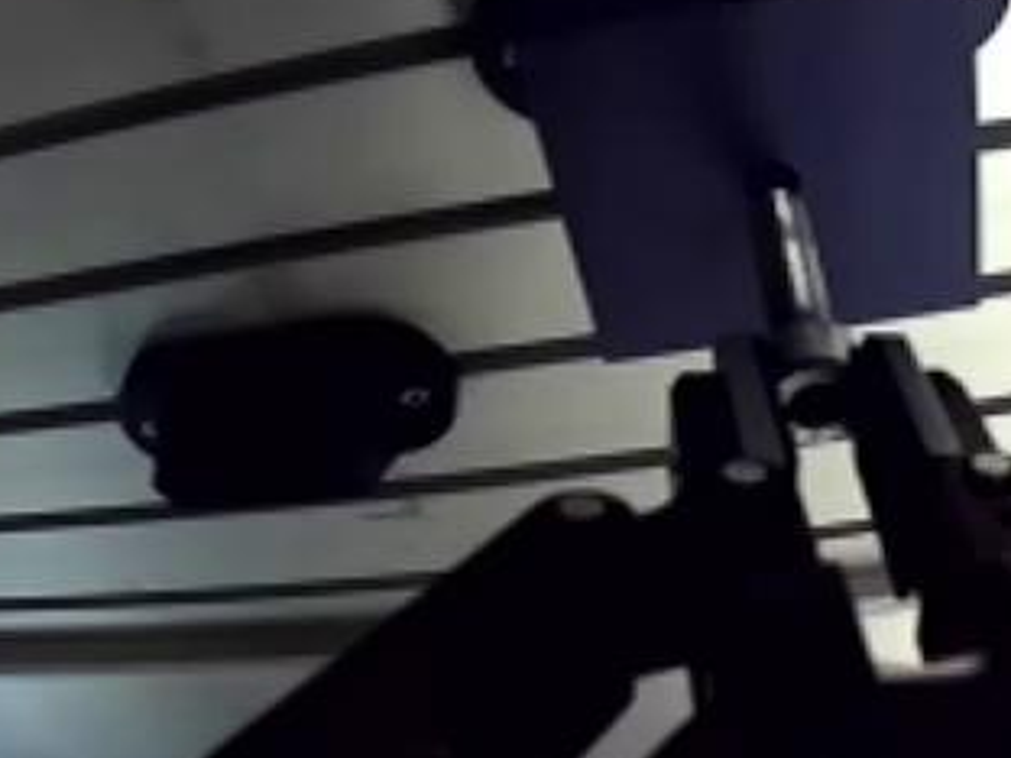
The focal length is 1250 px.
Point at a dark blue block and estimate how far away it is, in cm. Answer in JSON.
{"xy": [750, 63], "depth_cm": 19.8}
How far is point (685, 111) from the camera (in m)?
0.204
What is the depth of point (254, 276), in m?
0.324
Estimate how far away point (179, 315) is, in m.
0.335
